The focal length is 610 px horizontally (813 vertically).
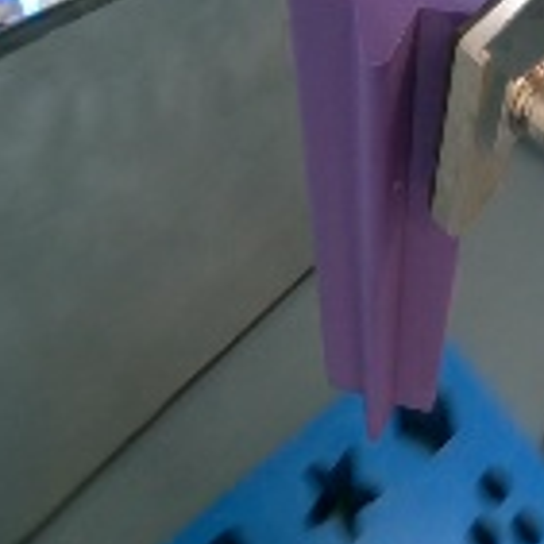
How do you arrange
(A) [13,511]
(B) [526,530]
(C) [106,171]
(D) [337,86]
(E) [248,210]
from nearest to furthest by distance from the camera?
(D) [337,86] < (B) [526,530] < (A) [13,511] < (C) [106,171] < (E) [248,210]

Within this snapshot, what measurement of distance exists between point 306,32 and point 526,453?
0.322 metres

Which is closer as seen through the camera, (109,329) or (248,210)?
(109,329)

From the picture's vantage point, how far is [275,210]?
0.497 m

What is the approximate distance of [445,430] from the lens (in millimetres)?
409

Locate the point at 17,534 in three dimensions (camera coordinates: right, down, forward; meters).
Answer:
(-0.158, 0.123, 0.404)

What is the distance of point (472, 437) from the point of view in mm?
381

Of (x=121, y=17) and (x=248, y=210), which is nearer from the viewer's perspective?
(x=121, y=17)

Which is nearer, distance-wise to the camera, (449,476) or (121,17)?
(449,476)

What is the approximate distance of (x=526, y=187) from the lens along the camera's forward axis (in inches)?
22.56

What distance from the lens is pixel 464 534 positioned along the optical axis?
349 mm

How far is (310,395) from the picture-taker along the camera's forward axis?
18.11 inches

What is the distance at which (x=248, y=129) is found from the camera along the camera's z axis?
1.596 feet

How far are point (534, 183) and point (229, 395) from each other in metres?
0.343

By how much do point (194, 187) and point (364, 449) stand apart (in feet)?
0.639

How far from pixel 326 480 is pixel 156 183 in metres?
0.200

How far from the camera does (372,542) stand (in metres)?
0.350

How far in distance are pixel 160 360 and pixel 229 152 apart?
0.130m

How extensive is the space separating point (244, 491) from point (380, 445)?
0.282 feet

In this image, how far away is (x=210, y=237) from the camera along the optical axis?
0.469 m

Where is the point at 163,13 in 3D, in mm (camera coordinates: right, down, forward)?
(-79, -144, 454)

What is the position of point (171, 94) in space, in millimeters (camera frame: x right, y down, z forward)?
(-73, -99, 457)

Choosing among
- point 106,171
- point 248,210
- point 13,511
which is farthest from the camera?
point 248,210
